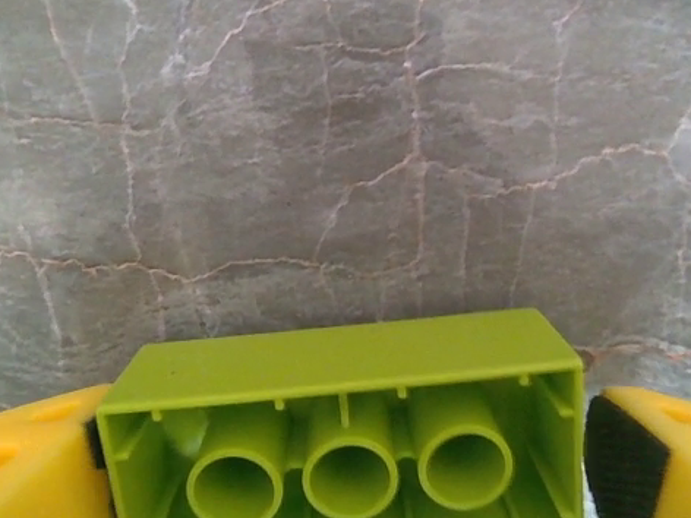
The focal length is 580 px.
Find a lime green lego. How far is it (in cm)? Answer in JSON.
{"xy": [422, 432], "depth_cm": 8.0}
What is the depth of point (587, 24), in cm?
8.8
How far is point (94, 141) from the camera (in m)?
0.090
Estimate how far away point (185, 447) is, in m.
0.089
